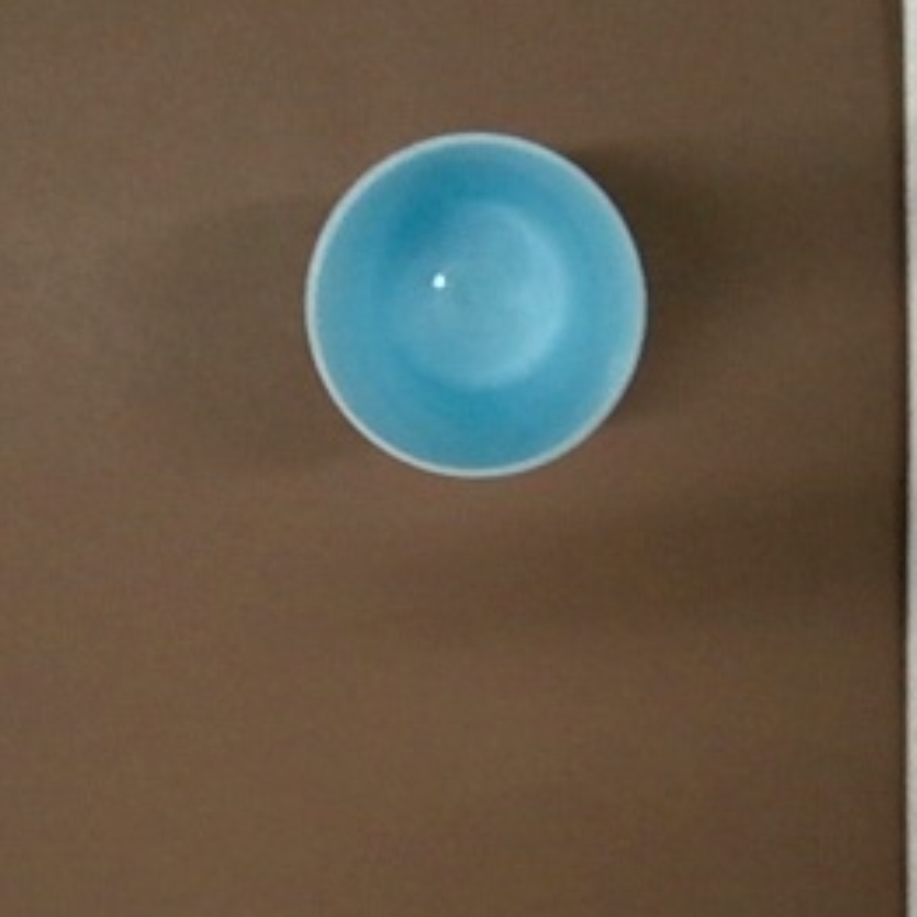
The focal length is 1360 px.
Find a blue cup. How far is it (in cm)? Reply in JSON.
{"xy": [474, 278], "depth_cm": 37.8}
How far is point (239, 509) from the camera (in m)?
0.404
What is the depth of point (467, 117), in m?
0.373
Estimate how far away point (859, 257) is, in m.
0.374
